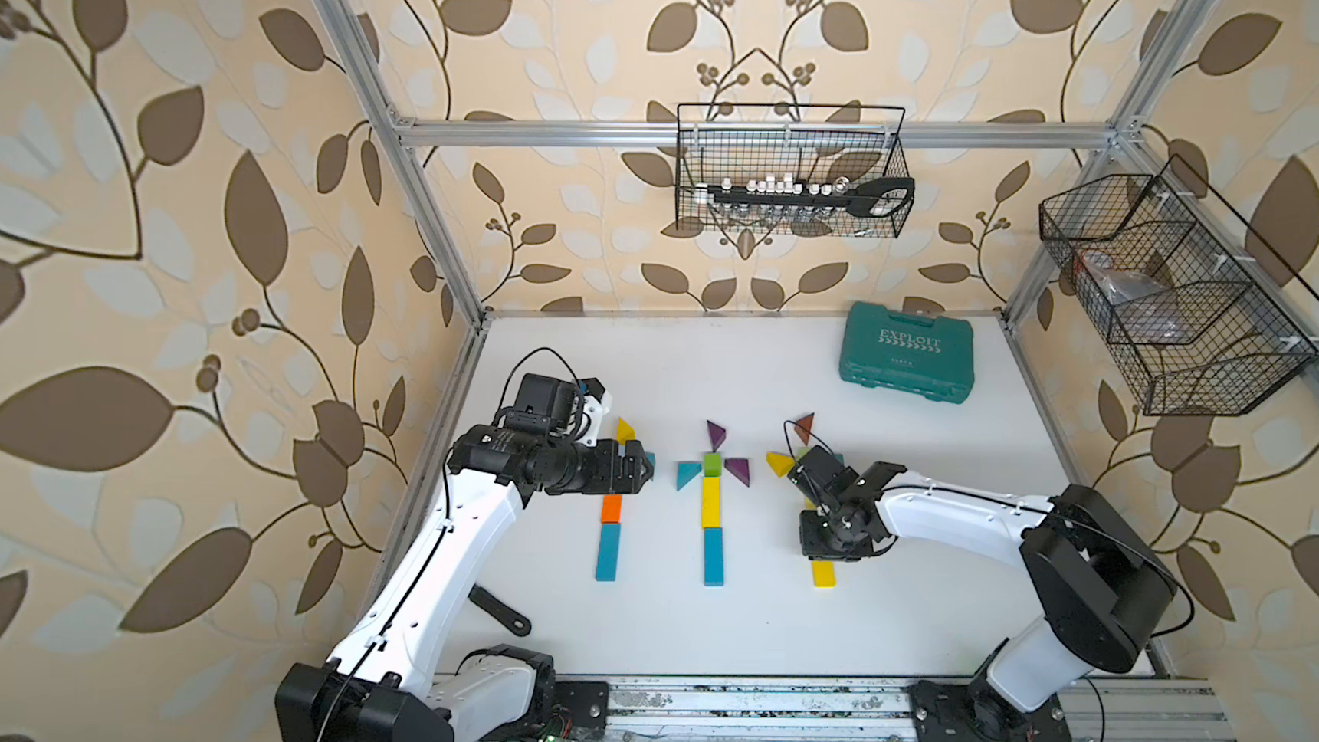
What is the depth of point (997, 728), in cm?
65.4
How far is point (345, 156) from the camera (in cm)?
85.1
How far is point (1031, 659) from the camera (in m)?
0.570
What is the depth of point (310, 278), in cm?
78.4
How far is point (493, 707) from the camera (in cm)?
56.7
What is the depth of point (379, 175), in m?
0.940
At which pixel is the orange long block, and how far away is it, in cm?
(612, 507), 94.9 cm
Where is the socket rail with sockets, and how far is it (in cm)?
(877, 196), 83.7 cm
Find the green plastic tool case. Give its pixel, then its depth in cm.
(880, 348), 110.9 cm
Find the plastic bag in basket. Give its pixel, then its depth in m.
(1148, 309), 0.713 m
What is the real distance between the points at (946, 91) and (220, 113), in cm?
97.0
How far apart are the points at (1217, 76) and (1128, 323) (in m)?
0.378
